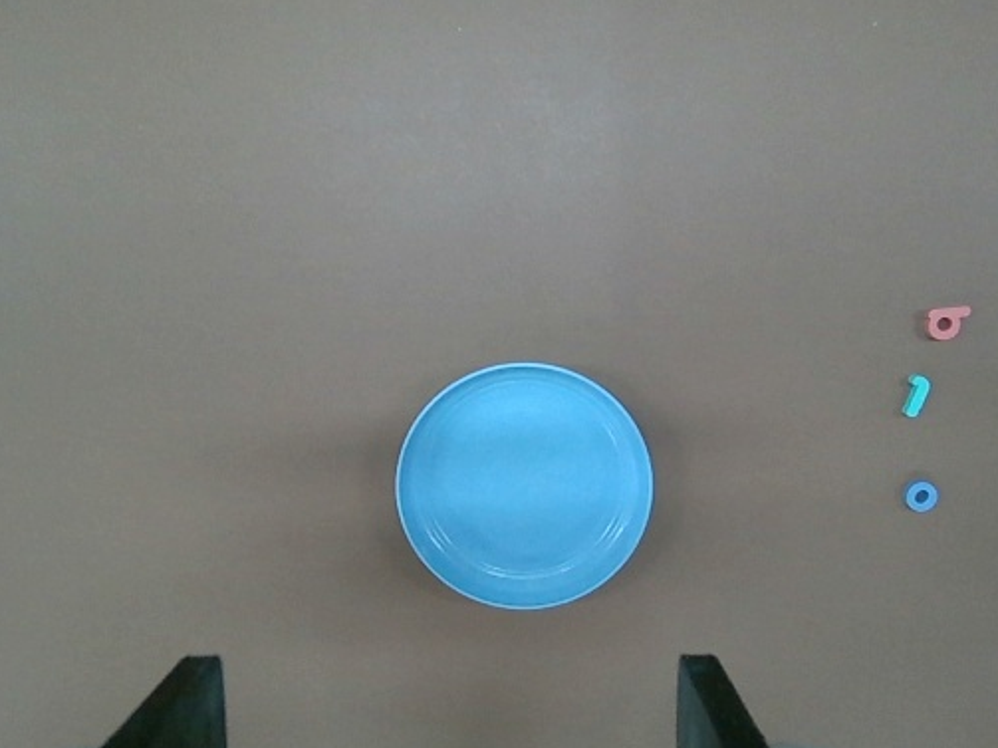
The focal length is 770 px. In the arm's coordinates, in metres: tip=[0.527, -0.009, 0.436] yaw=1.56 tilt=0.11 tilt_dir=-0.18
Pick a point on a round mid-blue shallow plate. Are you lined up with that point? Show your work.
Round mid-blue shallow plate: pixel (524, 483)
Where the gripper would land: (499, 351)
Offset right in the picture ≈ 0.018 m
Offset up in the picture ≈ -0.105 m
Picture right, in the arm's axes = (cos(yaw), sin(yaw)) = (cos(1.56), sin(1.56)) = (0.011, 1.000)
Picture up, in the arm's axes = (-sin(yaw), cos(yaw)) = (-1.000, 0.011)
Move = offset right × picture right + offset up × picture up = 0.018 × (0.011, 1.000) + (-0.105) × (-1.000, 0.011) = (0.105, 0.017) m
Target = tip + move = (0.527, -0.009) + (0.105, 0.017) = (0.632, 0.008) m
Length of the move = √(0.105² + 0.017²) = 0.106 m
Lined up (within 0.02 m)? 0.106 ≥ 0.02, so no
